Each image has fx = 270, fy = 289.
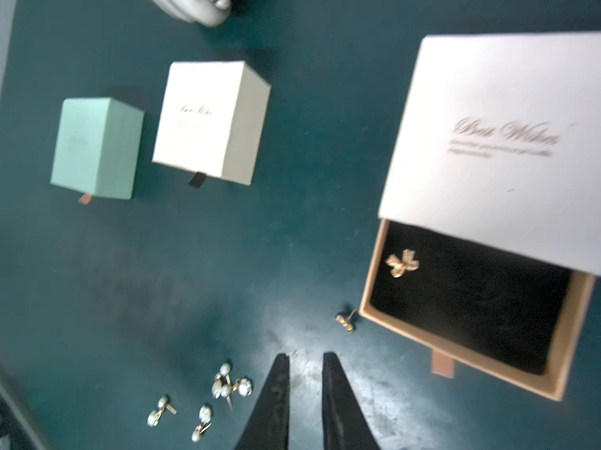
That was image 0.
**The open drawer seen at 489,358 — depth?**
~0.136 m.

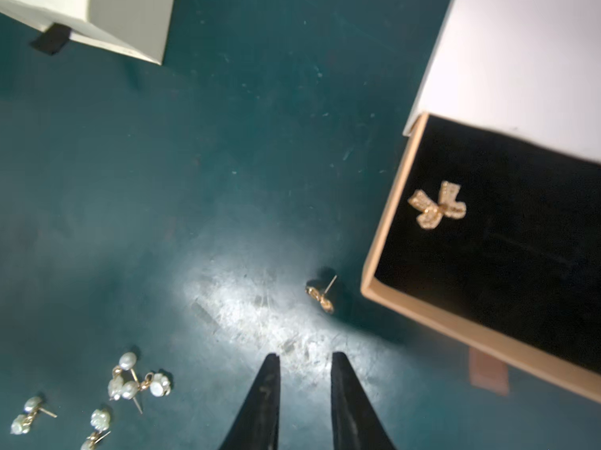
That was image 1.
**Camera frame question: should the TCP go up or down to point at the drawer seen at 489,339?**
Up.

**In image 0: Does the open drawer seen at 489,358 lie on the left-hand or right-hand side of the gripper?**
Right.

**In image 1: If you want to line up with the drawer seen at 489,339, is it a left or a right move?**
Right.

